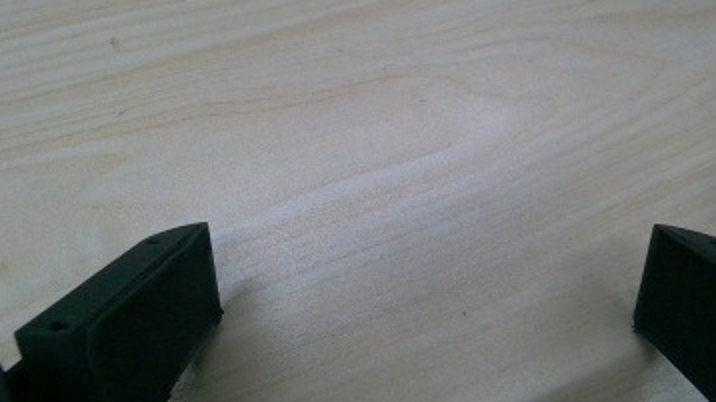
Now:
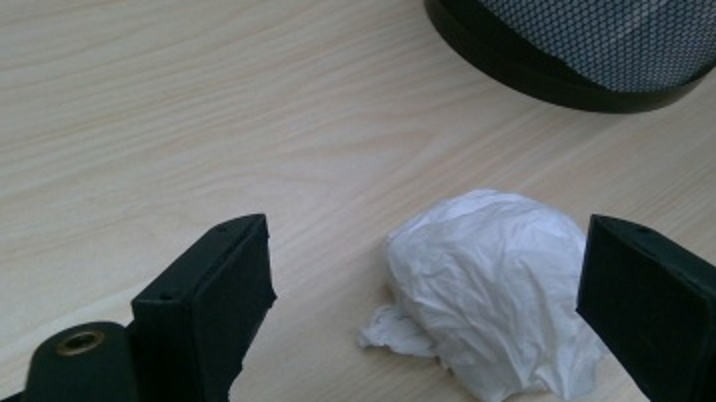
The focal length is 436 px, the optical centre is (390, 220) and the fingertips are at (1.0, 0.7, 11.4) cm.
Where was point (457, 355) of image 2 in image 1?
out of view
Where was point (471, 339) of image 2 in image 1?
out of view
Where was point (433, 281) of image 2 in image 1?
out of view
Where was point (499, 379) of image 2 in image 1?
out of view
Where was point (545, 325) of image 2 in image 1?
out of view
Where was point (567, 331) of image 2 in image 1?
out of view
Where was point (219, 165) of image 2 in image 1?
[498, 24]
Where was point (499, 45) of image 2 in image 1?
out of view
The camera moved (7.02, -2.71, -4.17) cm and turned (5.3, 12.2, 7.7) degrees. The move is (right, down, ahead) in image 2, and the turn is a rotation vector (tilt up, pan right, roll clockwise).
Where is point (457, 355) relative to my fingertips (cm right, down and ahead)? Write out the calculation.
Same point in image 1: out of view, so can't triangulate
Depth: about 13.9 cm
Right of the camera = (x - centre x) * depth / focal length = (457 - 390) * 13.9 / 436 = 2.1 cm
Down from the camera = (y - centre y) * depth / focal length = (355 - 220) * 13.9 / 436 = 4.3 cm
Offset = (right, down, depth) - fingertips = (2.1, 4.3, 13.9) - (1.0, 0.7, 11.4) = (1.1, 3.6, 2.5) cm
Between the fingers? no
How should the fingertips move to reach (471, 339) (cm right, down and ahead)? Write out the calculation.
Same point in image 1: out of view, so can't triangulate
Depth: about 13.4 cm
Right of the camera = (x - centre x) * depth / focal length = (471 - 390) * 13.4 / 436 = 2.5 cm
Down from the camera = (y - centre y) * depth / focal length = (339 - 220) * 13.4 / 436 = 3.7 cm
Offset = (right, down, depth) - fingertips = (2.5, 3.7, 13.4) - (1.0, 0.7, 11.4) = (1.5, 3.0, 2.0) cm
Between the fingers? no
